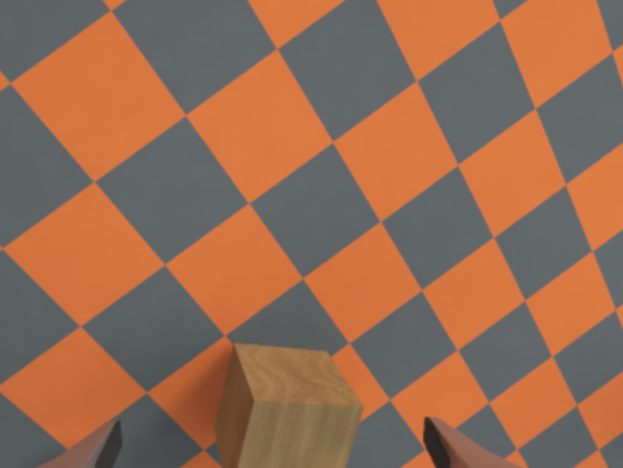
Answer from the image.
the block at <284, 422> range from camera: 15.8 centimeters
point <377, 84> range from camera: 17.4 centimeters
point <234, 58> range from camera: 15.9 centimeters
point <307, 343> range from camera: 19.4 centimeters
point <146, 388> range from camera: 18.0 centimeters
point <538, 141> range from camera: 19.8 centimeters
